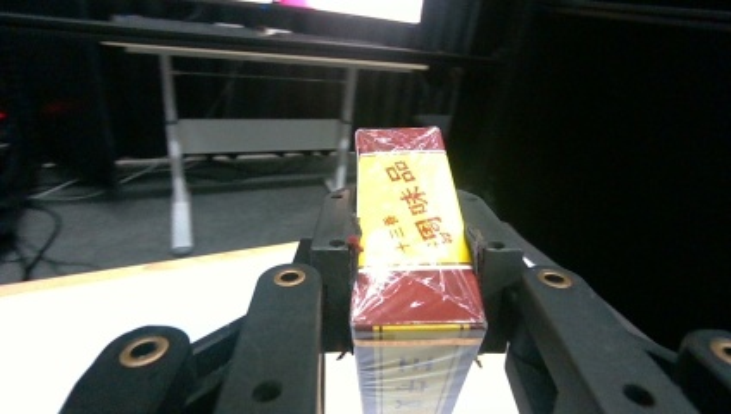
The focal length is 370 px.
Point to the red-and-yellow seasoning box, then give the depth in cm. (414, 259), 7cm
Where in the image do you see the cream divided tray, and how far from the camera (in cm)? Not in the image.
